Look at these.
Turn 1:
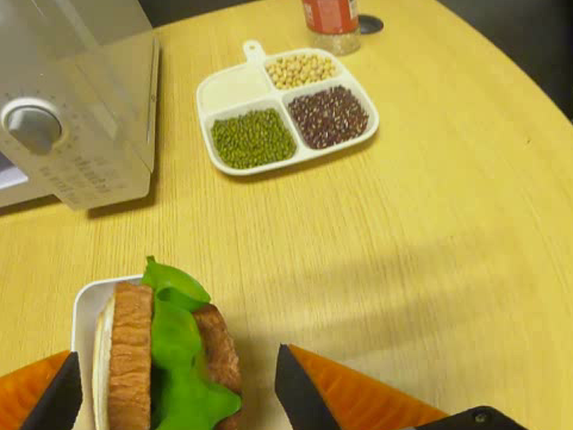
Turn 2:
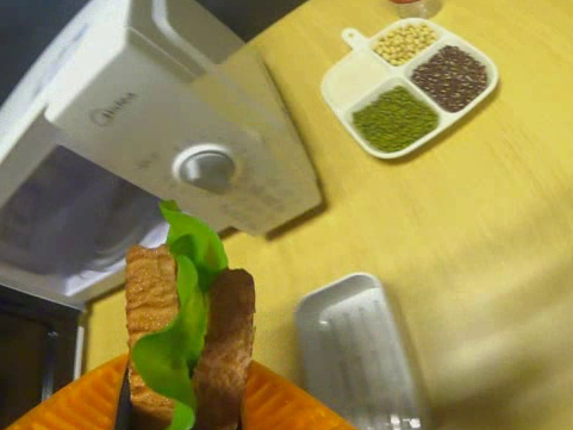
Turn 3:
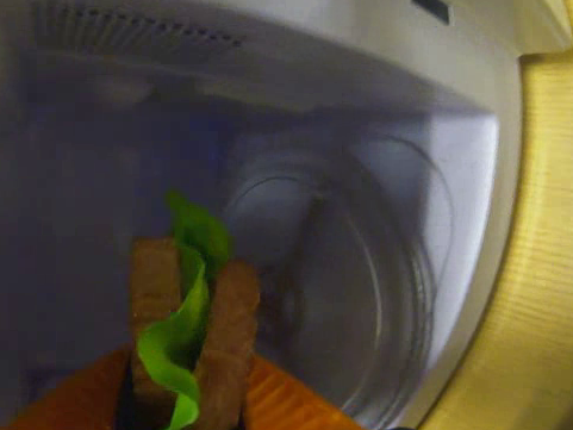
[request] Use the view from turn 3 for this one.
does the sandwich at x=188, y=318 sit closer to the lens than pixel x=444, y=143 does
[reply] Yes
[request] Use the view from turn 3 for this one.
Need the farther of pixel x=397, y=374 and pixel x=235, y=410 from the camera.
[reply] pixel x=397, y=374
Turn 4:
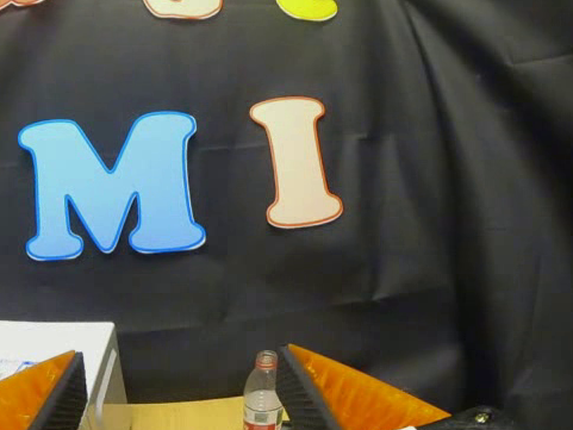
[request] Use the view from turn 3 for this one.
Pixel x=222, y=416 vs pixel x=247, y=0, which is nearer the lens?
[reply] pixel x=247, y=0
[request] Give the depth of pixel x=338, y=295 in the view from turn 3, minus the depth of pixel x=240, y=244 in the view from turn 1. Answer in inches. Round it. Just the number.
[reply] -3
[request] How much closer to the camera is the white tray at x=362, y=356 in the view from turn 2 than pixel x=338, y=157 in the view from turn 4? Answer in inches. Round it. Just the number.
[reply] 23
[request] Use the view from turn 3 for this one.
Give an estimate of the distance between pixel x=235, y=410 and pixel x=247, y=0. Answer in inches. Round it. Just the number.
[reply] 4
